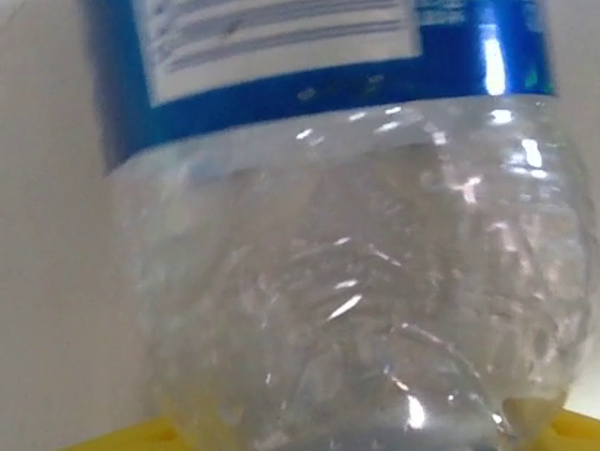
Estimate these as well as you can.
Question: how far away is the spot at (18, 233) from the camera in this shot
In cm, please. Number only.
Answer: 10.5

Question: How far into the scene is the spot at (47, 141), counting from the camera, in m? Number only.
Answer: 0.105

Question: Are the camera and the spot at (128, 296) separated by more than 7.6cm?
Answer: Yes

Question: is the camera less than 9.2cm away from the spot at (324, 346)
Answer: Yes

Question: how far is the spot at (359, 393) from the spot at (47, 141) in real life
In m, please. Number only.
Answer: 0.071

